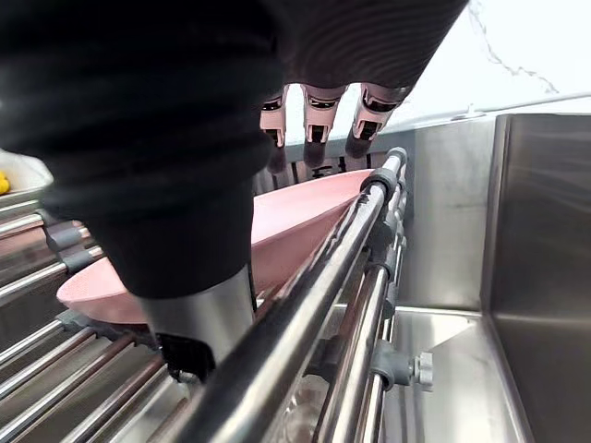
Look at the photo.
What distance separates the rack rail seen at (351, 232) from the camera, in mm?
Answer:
In this image, the depth of the rack rail seen at (351, 232) is roughly 79 mm.
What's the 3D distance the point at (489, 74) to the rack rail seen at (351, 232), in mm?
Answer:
The Euclidean distance from the point at (489, 74) to the rack rail seen at (351, 232) measures 357 mm.
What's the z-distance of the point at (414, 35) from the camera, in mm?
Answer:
The distance between the camera and the point at (414, 35) comes out to 63 mm.
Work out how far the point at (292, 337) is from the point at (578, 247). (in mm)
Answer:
From the point at (292, 337) to the point at (578, 247) it is 225 mm.
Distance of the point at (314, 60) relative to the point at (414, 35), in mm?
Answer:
The point at (414, 35) and the point at (314, 60) are 23 mm apart.
